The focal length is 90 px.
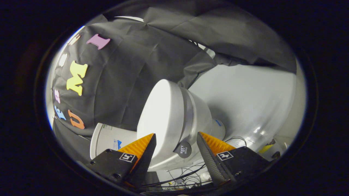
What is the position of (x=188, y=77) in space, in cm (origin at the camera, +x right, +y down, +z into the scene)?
(14.5, -30.6, 102.2)

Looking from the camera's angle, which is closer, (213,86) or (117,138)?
(117,138)

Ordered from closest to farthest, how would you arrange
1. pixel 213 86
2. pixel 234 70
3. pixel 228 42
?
pixel 228 42 < pixel 234 70 < pixel 213 86

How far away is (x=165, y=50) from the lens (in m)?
0.807

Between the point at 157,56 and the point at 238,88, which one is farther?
the point at 157,56

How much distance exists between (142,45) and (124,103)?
0.784 m

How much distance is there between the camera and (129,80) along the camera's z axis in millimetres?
846

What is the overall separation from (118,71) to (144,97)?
465 millimetres

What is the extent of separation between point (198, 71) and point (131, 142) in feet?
3.343

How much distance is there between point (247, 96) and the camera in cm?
38.8

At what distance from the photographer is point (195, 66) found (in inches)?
36.58

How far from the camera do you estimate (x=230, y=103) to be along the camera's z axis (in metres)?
0.482

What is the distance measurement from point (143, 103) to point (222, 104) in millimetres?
863

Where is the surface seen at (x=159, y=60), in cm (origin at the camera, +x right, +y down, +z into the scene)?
(-19.8, -49.4, 86.6)

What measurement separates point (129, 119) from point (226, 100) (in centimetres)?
112.3

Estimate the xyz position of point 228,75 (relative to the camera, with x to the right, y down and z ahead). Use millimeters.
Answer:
(419, -227, 599)

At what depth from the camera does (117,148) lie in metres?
0.333

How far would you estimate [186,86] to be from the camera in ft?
3.445

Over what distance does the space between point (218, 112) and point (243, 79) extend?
0.318 m

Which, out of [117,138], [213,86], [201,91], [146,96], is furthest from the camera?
[146,96]

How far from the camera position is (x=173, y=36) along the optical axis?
65.9 centimetres

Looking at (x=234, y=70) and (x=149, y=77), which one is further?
(x=149, y=77)

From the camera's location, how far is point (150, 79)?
951 millimetres
